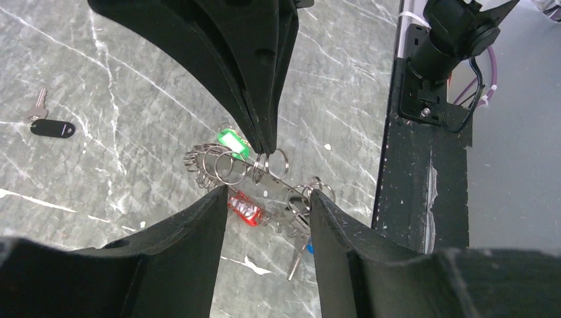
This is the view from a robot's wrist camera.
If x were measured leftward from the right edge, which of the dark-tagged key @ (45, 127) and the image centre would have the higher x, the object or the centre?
The object.
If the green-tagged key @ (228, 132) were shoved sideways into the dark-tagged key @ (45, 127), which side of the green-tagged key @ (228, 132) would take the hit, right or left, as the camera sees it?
Left.
